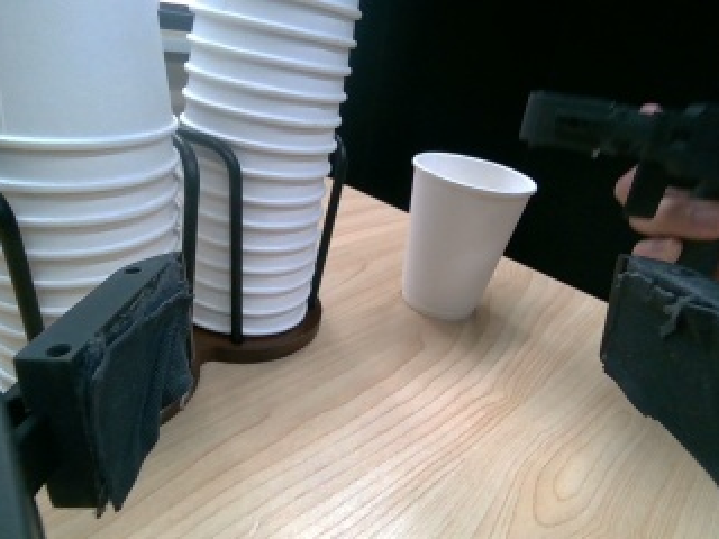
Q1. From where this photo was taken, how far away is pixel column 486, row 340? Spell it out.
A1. thirty-six centimetres

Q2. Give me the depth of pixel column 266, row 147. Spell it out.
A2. twenty-four centimetres

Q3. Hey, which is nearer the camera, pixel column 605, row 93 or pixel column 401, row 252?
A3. pixel column 401, row 252

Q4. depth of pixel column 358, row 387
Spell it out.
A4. twenty-nine centimetres

